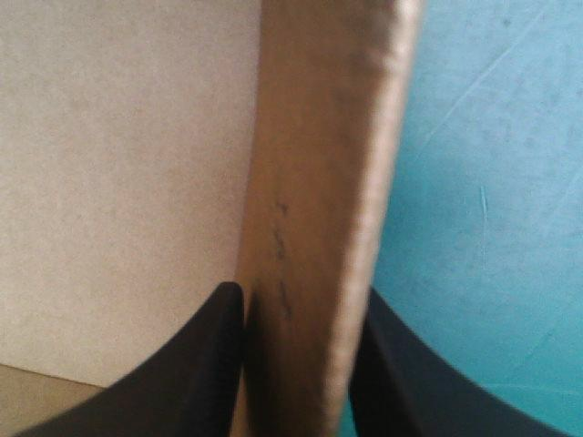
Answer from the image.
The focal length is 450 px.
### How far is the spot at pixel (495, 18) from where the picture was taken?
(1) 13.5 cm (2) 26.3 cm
(1)

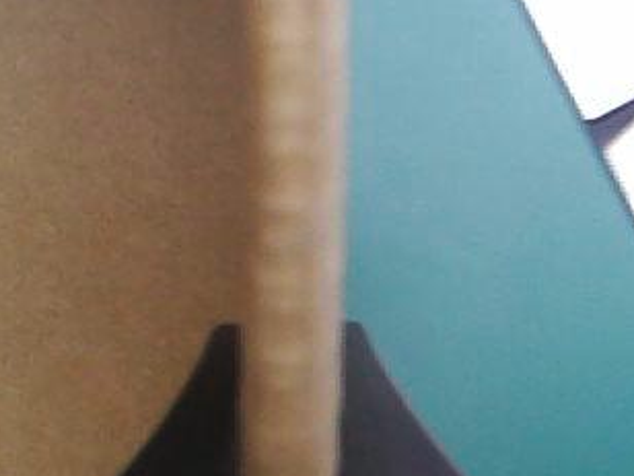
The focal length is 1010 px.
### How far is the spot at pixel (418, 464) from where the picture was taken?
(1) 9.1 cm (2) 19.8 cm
(1)

